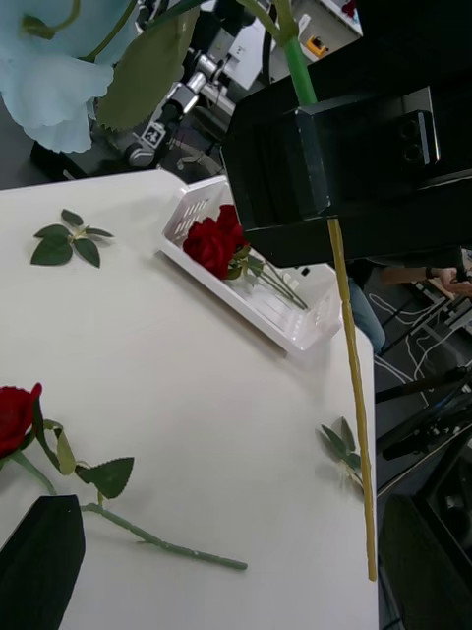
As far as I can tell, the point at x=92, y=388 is 42.3 cm from the camera.
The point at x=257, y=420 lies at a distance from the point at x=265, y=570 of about 19.0 cm.
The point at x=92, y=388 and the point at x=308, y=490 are 30.7 cm apart.
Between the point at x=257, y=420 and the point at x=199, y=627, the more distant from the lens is the point at x=257, y=420.
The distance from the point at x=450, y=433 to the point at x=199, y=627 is 105.1 cm.
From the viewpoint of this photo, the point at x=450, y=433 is 112.7 cm away.
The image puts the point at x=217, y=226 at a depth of 70.0 cm.
